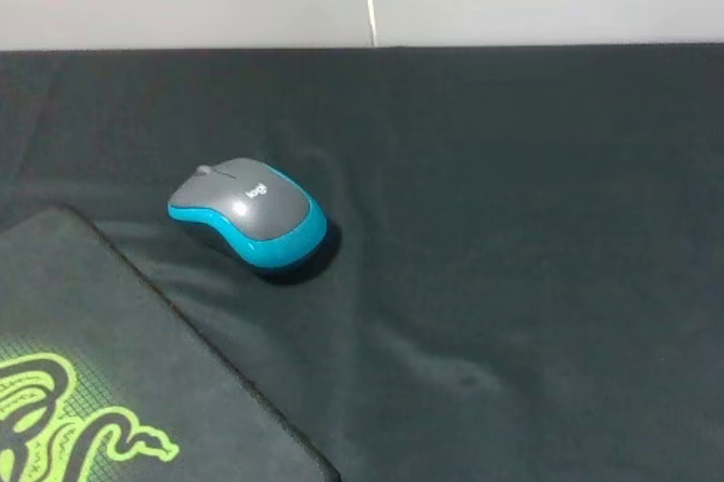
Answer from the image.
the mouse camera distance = 46.3 centimetres
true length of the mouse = 8.0 centimetres
